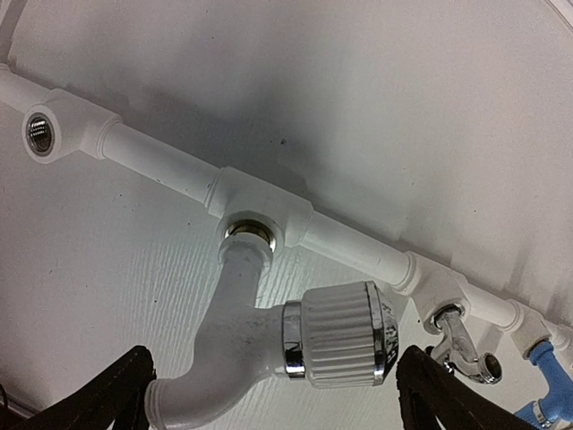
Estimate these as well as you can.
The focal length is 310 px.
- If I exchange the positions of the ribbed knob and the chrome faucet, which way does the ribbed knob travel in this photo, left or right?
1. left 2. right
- 2. right
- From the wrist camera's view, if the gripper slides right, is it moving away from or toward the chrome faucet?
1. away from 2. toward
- 2. toward
